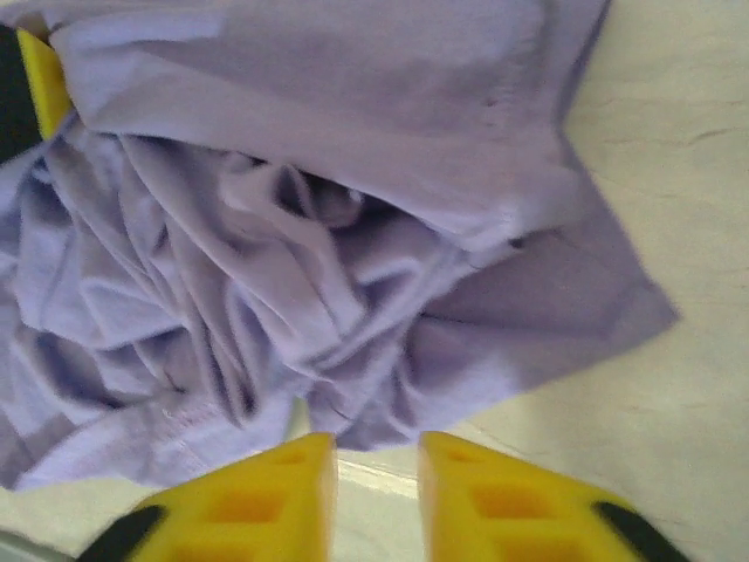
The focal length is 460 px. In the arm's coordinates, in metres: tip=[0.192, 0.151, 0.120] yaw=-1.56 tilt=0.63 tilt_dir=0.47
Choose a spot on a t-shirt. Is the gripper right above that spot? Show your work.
T-shirt: at (350, 293)
Where the gripper would land: (447, 392)
Offset right in the image ≈ -0.014 m
Offset up in the image ≈ 0.035 m
Image right, in the arm's axes = (cos(yaw), sin(yaw)) = (cos(-1.56), sin(-1.56)) = (0.011, -1.000)
Image up, in the arm's axes = (-sin(yaw), cos(yaw)) = (1.000, 0.011)
Move = offset right × image right + offset up × image up = -0.014 × (0.011, -1.000) + 0.035 × (1.000, 0.011) = (0.035, 0.014) m
Goal = tip + move = (0.192, 0.151) + (0.035, 0.014) = (0.227, 0.165) m
Length of the move = √(0.035² + 0.014²) = 0.038 m
Lined up (within 0.02 m)? 0.038 ≥ 0.02, so no
